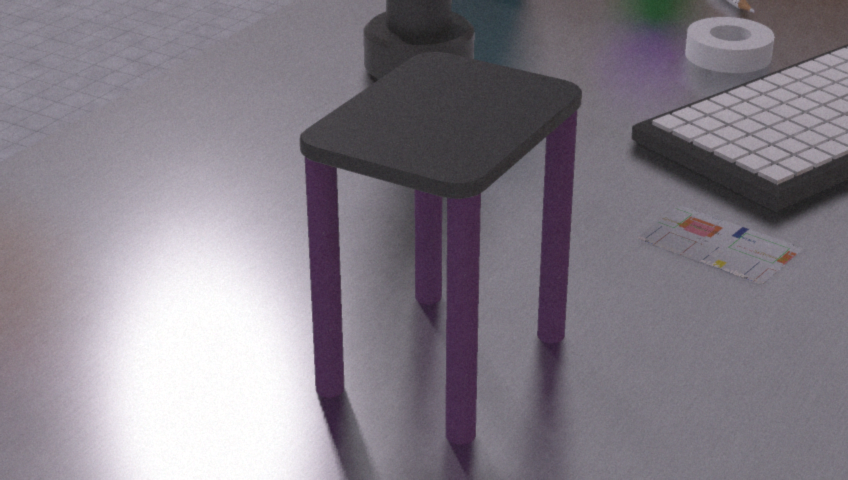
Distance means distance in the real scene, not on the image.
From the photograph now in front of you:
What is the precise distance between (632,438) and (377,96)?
21.4 cm

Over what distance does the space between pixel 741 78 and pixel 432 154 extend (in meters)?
0.501

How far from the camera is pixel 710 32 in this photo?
1154 mm

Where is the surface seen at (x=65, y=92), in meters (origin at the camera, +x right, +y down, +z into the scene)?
(-0.729, -0.300, 3.009)

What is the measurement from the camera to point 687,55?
3.775 feet

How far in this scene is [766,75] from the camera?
3.574ft

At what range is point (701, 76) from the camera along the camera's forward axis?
112.2 cm

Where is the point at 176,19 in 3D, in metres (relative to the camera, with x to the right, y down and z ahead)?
(-0.560, -0.499, 3.348)

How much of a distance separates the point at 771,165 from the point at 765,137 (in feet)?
0.115

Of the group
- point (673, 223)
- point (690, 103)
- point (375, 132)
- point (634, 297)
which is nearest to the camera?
point (375, 132)

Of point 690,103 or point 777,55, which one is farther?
point 777,55

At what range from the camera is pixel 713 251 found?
89.7 centimetres

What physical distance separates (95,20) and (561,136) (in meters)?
2.753

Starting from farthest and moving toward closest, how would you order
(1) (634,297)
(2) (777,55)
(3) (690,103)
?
(2) (777,55) > (3) (690,103) > (1) (634,297)

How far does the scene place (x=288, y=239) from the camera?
912 mm

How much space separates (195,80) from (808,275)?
488 millimetres

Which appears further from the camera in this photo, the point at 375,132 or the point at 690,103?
the point at 690,103

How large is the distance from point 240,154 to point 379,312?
0.221 meters

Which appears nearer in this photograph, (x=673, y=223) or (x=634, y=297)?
(x=634, y=297)

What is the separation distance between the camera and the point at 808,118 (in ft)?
3.346

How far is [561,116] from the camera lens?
2.382ft

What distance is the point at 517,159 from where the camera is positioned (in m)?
0.692

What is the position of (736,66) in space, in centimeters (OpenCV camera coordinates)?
(23.8, -13.2, 112.5)
